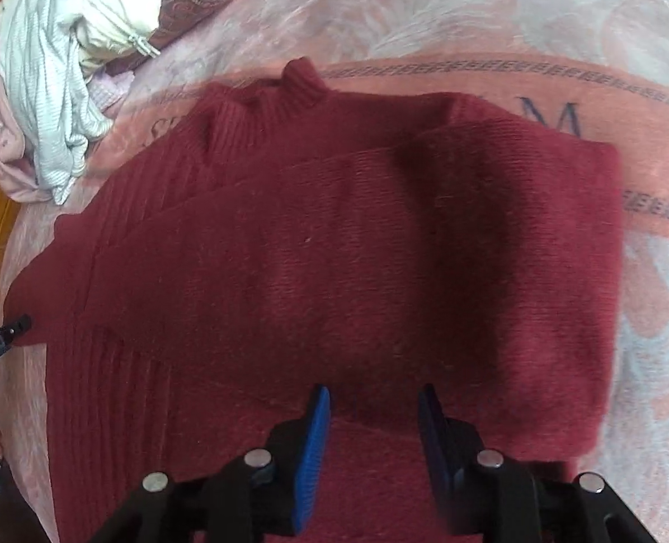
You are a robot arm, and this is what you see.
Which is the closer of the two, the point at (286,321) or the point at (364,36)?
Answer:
The point at (286,321).
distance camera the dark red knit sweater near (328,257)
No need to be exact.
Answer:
Estimated at 19 cm.
